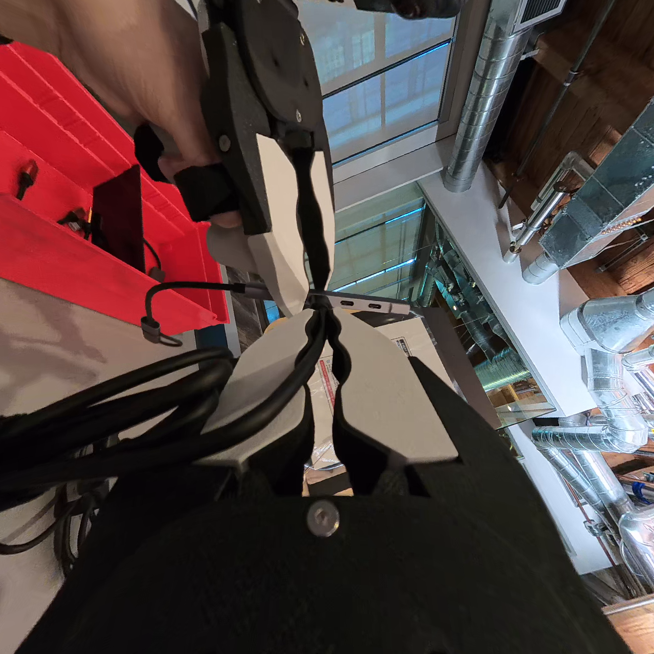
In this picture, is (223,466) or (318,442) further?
(318,442)

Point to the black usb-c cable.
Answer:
(283,396)

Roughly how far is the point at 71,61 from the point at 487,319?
160.23 inches

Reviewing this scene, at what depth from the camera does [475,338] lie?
4.291 m

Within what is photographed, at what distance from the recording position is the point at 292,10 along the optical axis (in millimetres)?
133

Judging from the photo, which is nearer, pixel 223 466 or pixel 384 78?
pixel 223 466

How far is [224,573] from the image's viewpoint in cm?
4.4

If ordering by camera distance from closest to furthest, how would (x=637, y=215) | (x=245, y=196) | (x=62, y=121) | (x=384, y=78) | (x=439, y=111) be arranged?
(x=245, y=196) < (x=62, y=121) < (x=637, y=215) < (x=384, y=78) < (x=439, y=111)

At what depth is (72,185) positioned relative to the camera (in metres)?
0.363

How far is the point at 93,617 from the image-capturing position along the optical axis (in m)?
0.040

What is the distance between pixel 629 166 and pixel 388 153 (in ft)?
7.669

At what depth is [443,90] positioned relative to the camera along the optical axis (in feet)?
9.423

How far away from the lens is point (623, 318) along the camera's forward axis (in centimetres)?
196.1

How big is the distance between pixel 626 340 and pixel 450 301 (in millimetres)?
2580

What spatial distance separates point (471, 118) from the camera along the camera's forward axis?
2498 millimetres

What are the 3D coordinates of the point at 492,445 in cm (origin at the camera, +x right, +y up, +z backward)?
(4.0, -2.9, -6.7)

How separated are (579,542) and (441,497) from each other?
4.609m

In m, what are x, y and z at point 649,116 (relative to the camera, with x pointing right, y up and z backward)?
(1.597, 1.041, -1.358)
